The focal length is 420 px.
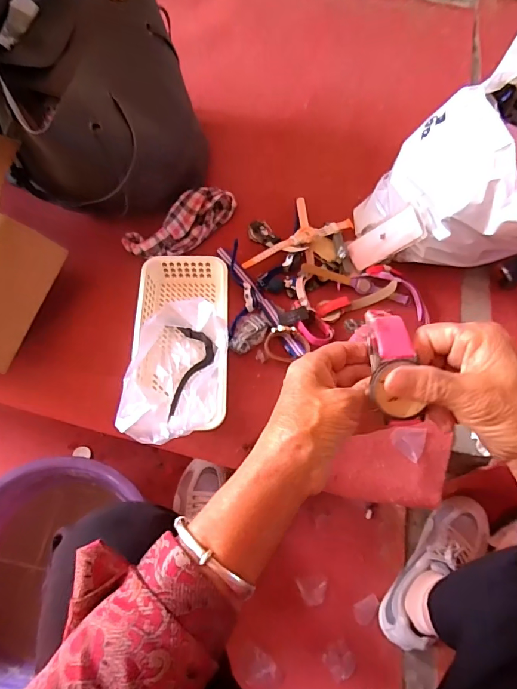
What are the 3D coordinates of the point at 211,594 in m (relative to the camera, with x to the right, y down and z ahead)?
(-0.026, 0.138, 0.234)

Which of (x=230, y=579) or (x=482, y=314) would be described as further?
(x=482, y=314)

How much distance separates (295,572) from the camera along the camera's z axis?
27.06 inches

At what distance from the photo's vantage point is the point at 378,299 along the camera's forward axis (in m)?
0.678

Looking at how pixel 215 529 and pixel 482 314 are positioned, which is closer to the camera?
pixel 215 529

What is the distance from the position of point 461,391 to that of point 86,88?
61.0 centimetres

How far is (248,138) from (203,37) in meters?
0.381

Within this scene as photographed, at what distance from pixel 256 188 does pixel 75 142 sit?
0.333 meters

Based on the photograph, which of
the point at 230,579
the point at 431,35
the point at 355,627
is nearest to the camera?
the point at 230,579

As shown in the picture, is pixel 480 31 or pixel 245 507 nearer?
pixel 245 507

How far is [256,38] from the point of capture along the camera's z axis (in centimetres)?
102.0

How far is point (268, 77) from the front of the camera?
0.948 metres

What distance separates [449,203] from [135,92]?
483 mm

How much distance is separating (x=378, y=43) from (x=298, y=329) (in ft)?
2.650

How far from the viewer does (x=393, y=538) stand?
0.702 m

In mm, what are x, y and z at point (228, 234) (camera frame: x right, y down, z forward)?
(-52, -191, 740)

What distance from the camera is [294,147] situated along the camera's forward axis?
0.853 metres

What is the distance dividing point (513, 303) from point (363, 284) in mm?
238

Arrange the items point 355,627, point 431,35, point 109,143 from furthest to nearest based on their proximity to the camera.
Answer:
point 431,35 > point 355,627 > point 109,143

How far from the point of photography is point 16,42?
2.101 ft

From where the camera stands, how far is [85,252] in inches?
26.61

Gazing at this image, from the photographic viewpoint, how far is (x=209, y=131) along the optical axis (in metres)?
0.832

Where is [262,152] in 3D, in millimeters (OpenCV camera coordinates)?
(9, -379, 835)
